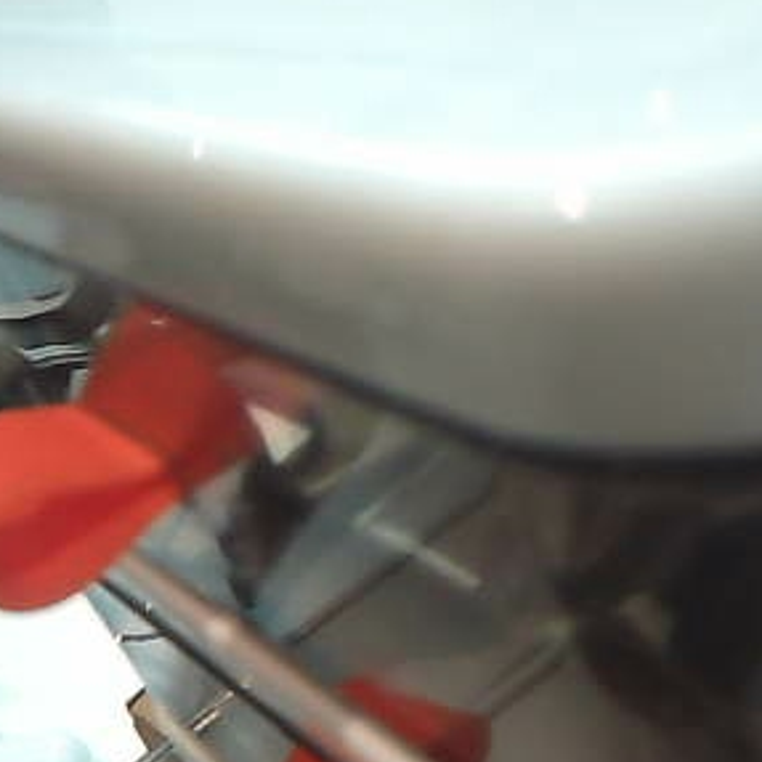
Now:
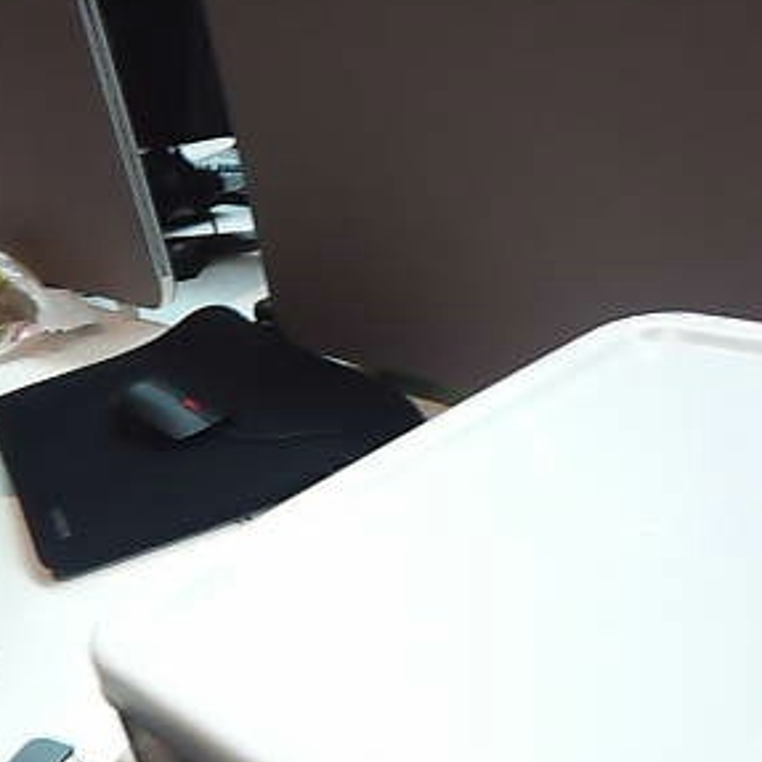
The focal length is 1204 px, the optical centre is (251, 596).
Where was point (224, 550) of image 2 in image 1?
out of view
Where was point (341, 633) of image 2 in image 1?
out of view
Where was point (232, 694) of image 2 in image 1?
out of view
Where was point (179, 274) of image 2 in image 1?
out of view
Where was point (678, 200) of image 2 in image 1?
out of view
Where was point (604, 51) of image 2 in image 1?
out of view
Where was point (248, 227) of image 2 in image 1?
out of view
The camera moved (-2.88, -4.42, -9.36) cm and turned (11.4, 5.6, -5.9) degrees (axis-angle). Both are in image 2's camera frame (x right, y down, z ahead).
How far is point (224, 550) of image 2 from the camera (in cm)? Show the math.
In image 1: out of view, so can't triangulate
Depth ≈ 23.2 cm
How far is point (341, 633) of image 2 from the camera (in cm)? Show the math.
In image 1: out of view, so can't triangulate
Depth ≈ 20.0 cm
